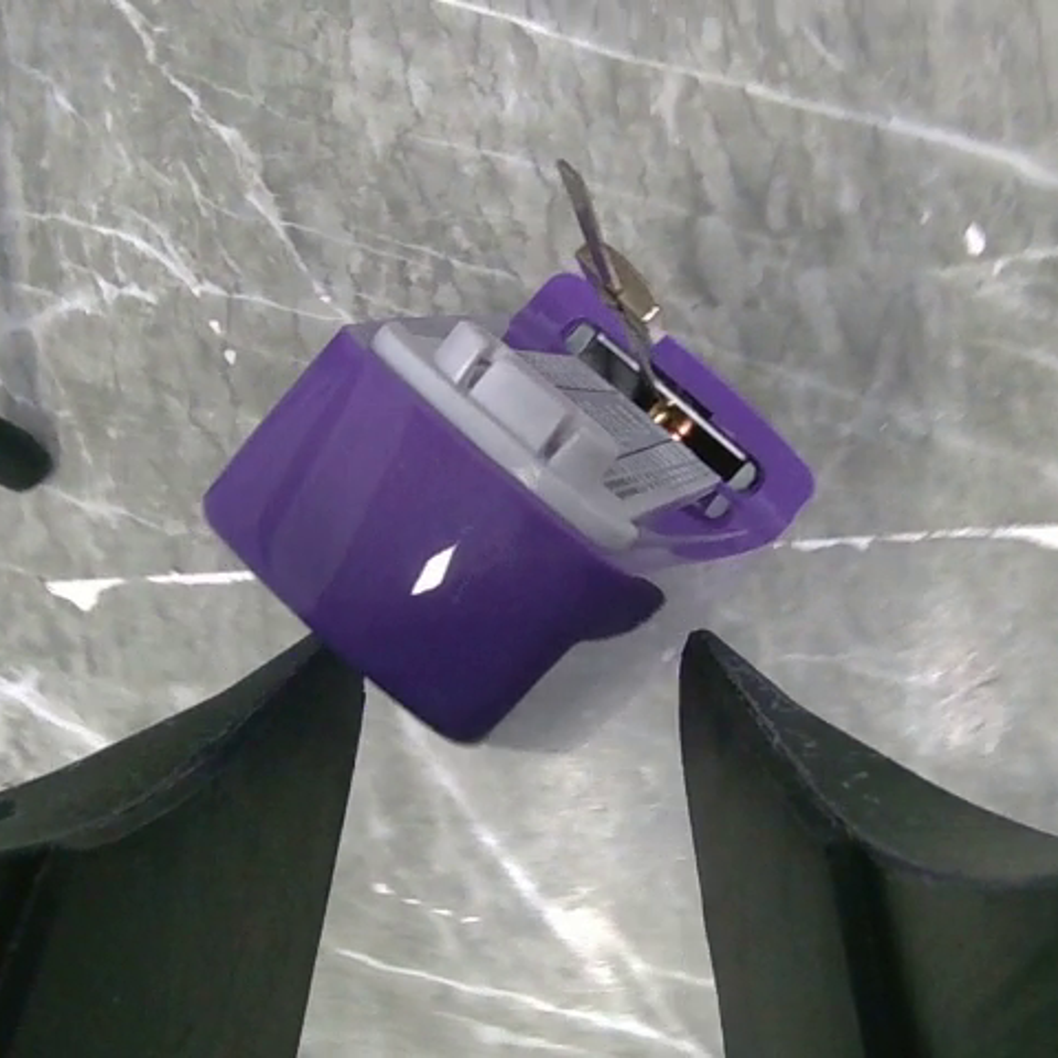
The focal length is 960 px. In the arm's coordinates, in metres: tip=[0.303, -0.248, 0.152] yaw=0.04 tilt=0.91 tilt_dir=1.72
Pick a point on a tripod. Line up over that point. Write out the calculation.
Tripod: pixel (1, 450)
Spot straight below the gripper: (520, 646)
Offset right in the image ≈ -0.182 m
Offset up in the image ≈ 0.042 m
Image right, in the arm's axes = (cos(yaw), sin(yaw)) = (cos(0.04), sin(0.04)) = (0.999, 0.040)
Image up, in the arm's axes = (-sin(yaw), cos(yaw)) = (-0.040, 0.999)
Move = offset right * image right + offset up * image up = -0.182 * (0.999, 0.040) + 0.042 * (-0.040, 0.999) = (-0.183, 0.035) m
Target = tip + move = (0.303, -0.248) + (-0.183, 0.035) = (0.120, -0.213) m
Length of the move = sqrt((-0.183)^2 + 0.035^2) = 0.186 m
Lined up to begin with (within 0.02 m)? 0.186 >= 0.02, so no
